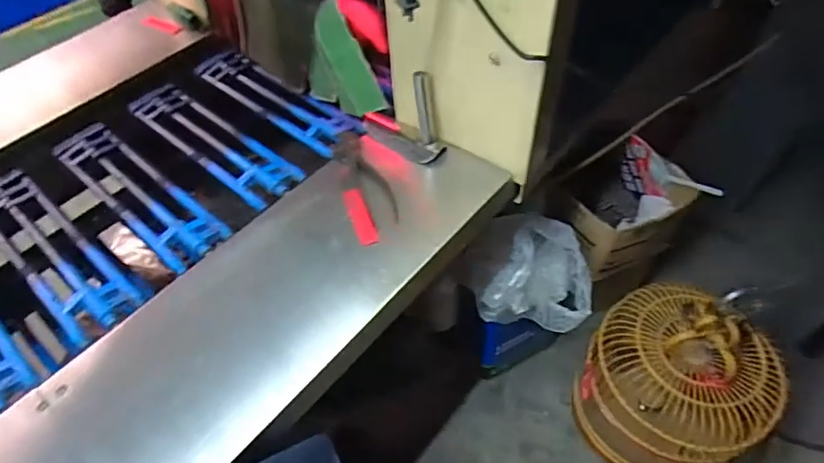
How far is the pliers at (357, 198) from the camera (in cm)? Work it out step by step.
Edges: (336, 136), (378, 239)
True span across the line of sight ~ 15.9 cm
Span in the image = sqrt((378 - 336)**2 + (239 - 136)**2) = 111 px
Focal length ~ 500 px
Distance = focal length * true span / span in the image = 500 * 15.9 / 111 = 71.6 cm
